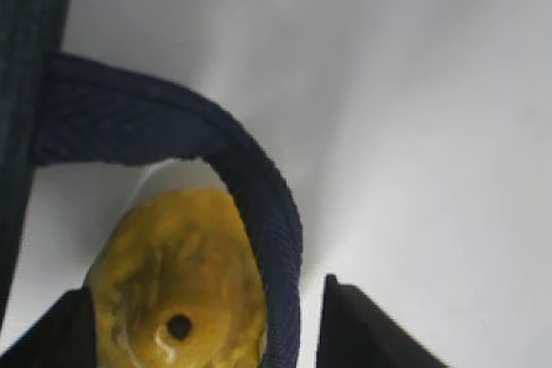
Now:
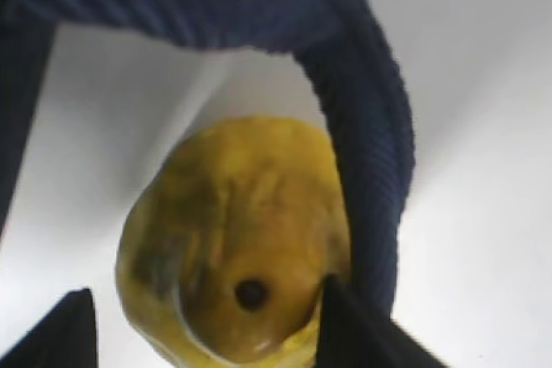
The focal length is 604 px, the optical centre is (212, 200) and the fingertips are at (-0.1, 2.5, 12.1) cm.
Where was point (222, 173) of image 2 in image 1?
[157, 236]
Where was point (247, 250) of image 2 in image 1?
[176, 293]
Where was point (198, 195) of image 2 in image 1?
[139, 255]
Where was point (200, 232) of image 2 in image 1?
[141, 284]
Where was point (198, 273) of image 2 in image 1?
[139, 315]
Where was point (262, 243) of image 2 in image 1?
[188, 288]
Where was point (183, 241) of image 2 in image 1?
[129, 292]
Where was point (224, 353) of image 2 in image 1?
out of view
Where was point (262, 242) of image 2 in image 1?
[188, 287]
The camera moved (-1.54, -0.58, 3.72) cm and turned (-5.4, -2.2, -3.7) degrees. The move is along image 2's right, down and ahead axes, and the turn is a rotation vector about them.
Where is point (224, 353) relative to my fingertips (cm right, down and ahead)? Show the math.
Same point in image 1: out of view, so can't triangulate
Estimated depth: about 12.4 cm
Right of the camera = (x - centre x) * depth / focal length = (224 - 212) * 12.4 / 604 = 0.2 cm
Down from the camera = (y - centre y) * depth / focal length = (353 - 200) * 12.4 / 604 = 3.1 cm
Offset = (right, down, depth) - fingertips = (0.2, 3.1, 12.4) - (-0.1, 2.5, 12.1) = (0.3, 0.6, 0.3) cm
Between the fingers? yes
